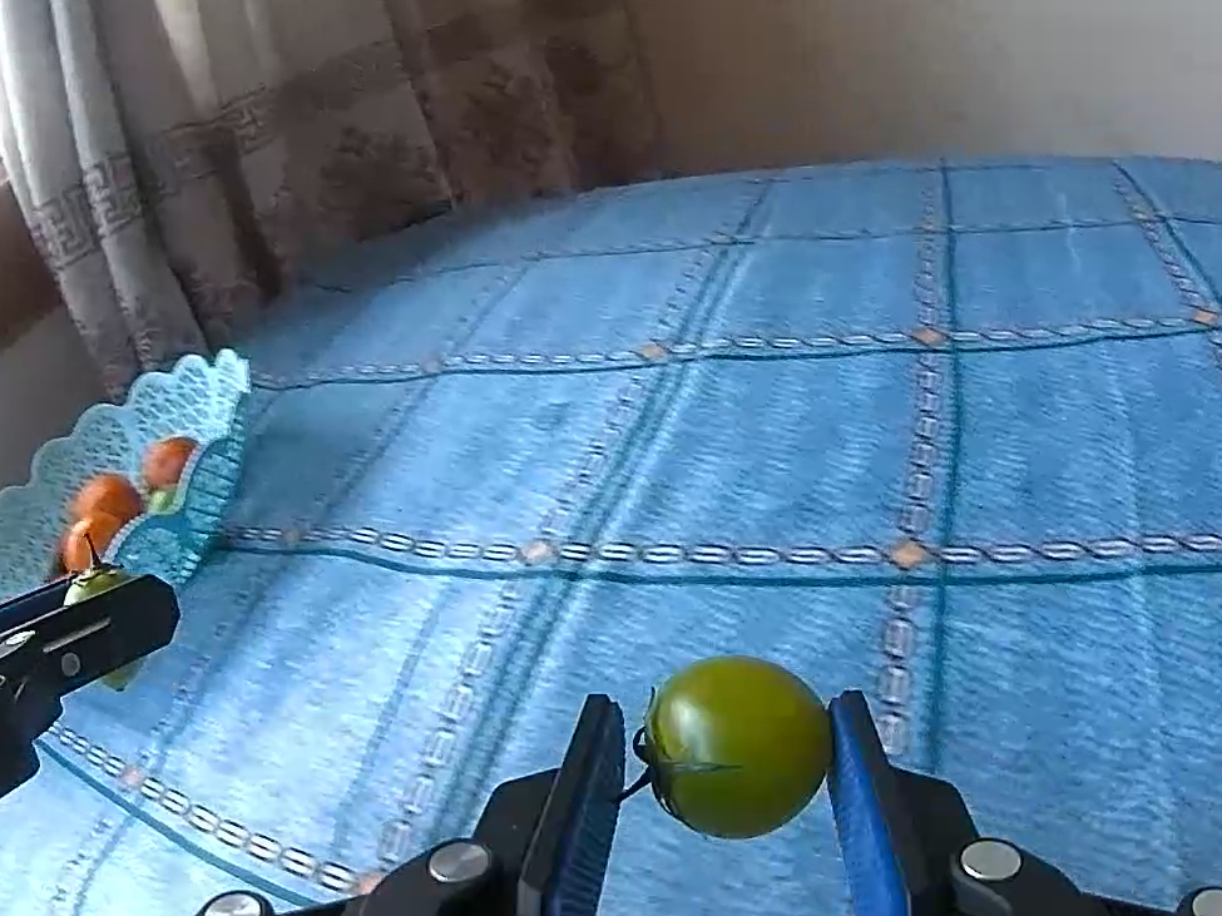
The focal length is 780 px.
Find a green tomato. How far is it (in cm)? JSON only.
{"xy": [735, 734], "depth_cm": 10.8}
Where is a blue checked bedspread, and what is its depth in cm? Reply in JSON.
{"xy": [1181, 525], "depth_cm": 21.2}
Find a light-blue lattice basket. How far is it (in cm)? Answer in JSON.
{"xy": [199, 395], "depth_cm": 35.5}
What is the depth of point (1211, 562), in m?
0.199
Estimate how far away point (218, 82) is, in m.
0.436
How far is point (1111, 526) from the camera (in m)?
0.219
